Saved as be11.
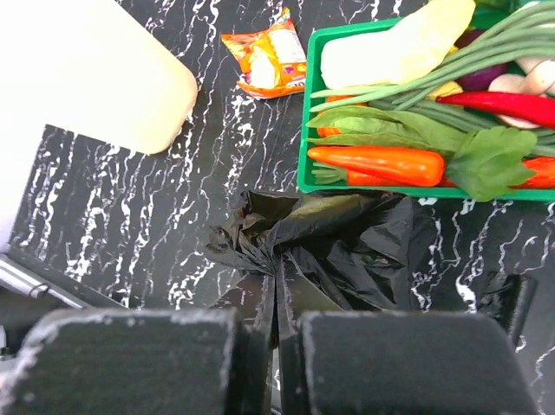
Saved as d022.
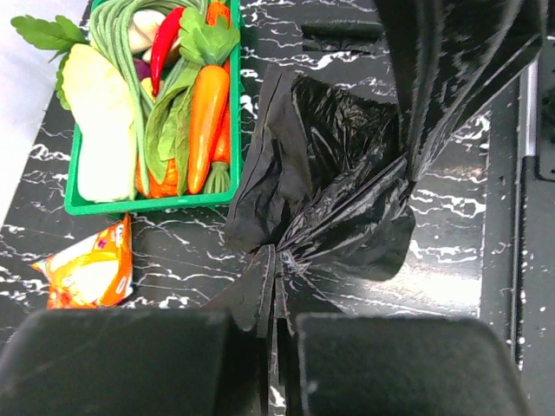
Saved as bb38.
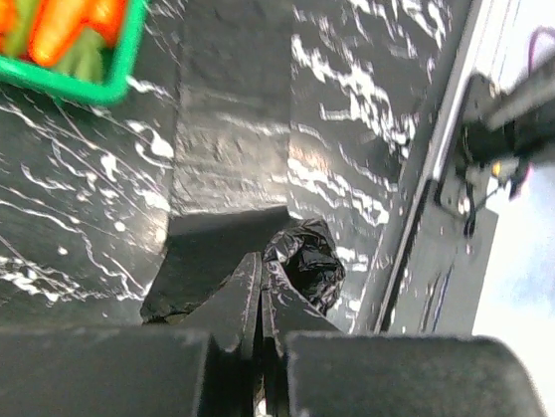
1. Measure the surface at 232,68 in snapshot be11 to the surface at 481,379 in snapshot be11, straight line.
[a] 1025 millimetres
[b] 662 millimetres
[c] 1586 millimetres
b
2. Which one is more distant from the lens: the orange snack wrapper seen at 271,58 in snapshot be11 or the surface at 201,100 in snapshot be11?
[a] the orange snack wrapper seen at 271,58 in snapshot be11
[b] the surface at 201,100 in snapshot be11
b
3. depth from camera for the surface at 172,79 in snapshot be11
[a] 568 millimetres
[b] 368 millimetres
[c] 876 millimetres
a
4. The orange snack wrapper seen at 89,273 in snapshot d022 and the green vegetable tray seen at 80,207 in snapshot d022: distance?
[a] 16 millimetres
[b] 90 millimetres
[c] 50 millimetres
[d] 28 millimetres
b
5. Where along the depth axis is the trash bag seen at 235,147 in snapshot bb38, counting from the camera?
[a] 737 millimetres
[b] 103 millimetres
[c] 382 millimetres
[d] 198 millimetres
c
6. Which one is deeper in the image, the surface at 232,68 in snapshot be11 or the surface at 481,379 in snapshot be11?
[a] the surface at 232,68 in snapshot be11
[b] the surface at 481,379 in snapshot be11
a
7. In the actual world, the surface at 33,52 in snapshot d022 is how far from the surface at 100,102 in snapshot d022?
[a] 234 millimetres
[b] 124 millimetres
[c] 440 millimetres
a
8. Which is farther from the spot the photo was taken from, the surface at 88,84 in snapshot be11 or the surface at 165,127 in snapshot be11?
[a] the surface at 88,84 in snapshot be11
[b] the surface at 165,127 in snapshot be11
b
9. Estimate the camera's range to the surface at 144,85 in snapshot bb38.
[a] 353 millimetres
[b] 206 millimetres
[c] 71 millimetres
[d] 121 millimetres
a
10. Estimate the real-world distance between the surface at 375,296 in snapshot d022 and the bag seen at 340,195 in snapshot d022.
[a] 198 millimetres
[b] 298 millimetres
b
